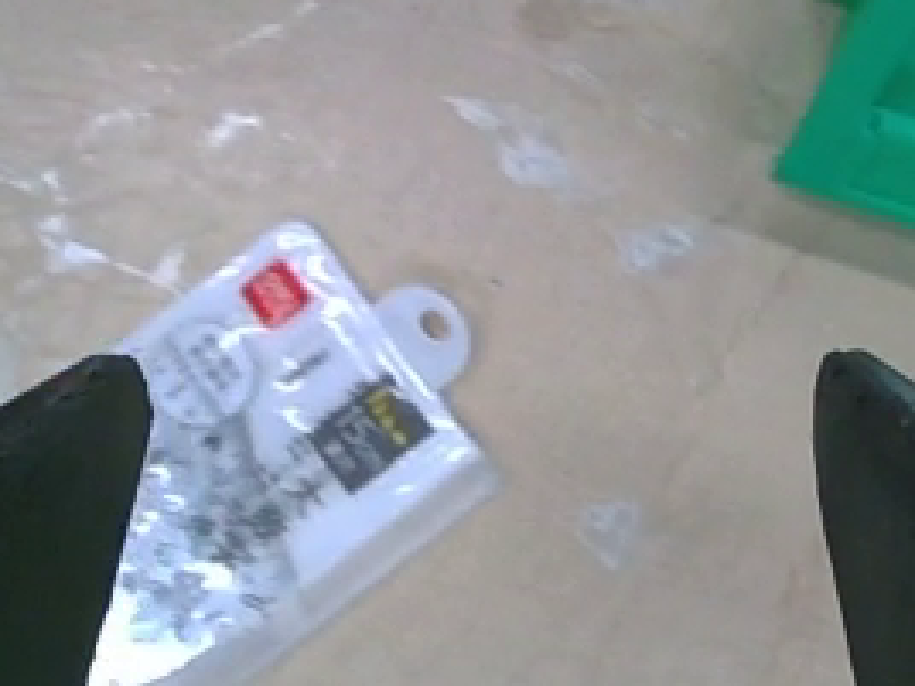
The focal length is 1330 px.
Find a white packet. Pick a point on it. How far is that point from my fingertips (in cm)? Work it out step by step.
Where the fingertips would meet: pixel (476, 382), depth ≈ 14.8 cm
White packet: pixel (261, 455), depth ≈ 31.3 cm
Forward = object depth - fingertip depth = 31.3 - 14.8 = 16.5 cm
Right of the fingertips ≈ -6.0 cm
Down from the fingertips ≈ 4.5 cm
Total distance = √(forward² + right² + down²) = √(16.5² + (-6.0)² + 4.5²) = 18.1 cm
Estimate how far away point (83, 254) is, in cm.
31.9
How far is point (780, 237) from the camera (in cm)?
33.0
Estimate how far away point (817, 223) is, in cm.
33.1
